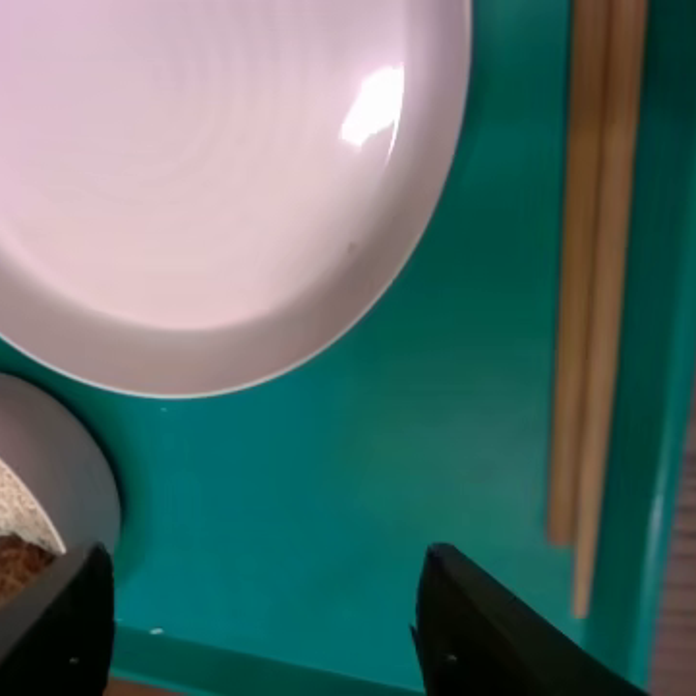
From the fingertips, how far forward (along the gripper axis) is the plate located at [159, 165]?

12.1 centimeters.

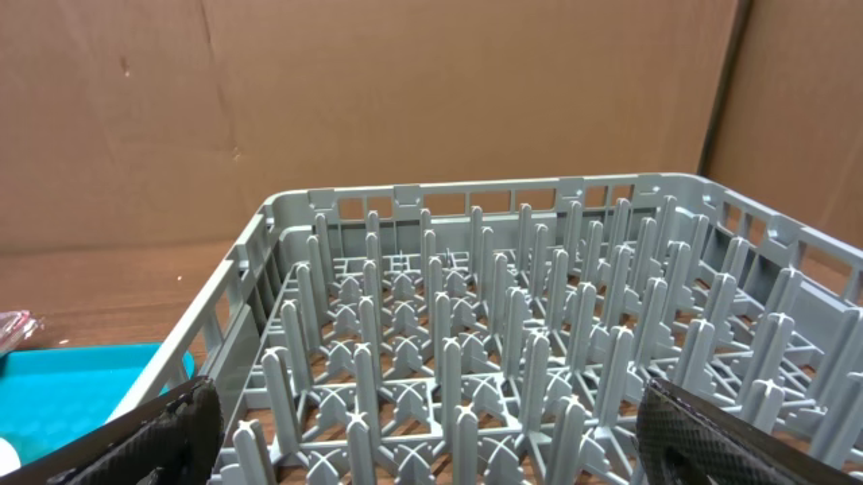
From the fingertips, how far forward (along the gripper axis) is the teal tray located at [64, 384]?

20.0 centimeters.

